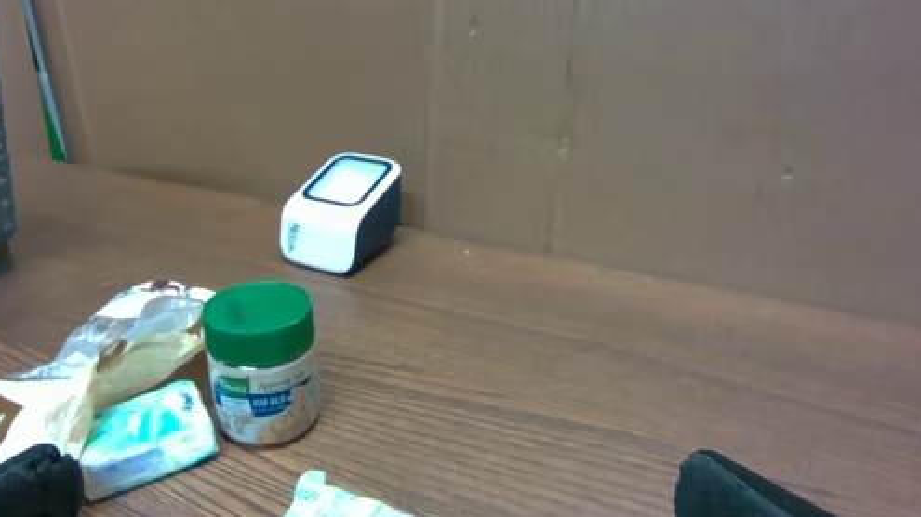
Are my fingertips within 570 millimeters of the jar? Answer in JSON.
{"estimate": true}

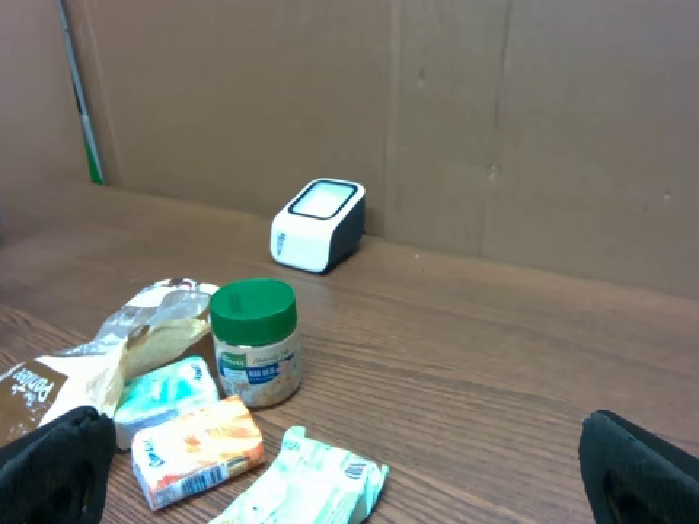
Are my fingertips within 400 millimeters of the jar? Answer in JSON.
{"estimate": true}

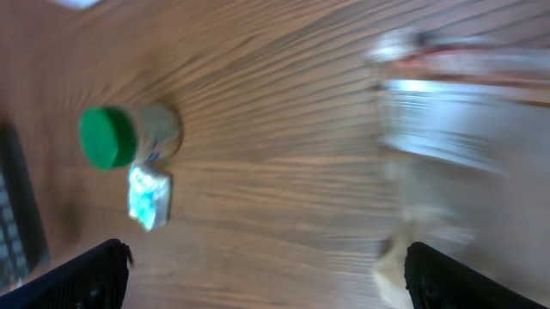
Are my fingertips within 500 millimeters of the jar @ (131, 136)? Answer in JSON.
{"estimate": true}

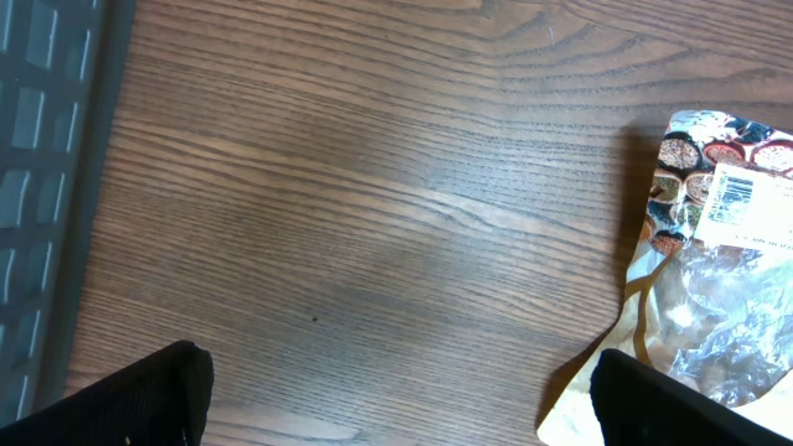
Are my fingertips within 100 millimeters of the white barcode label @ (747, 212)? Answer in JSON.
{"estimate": false}

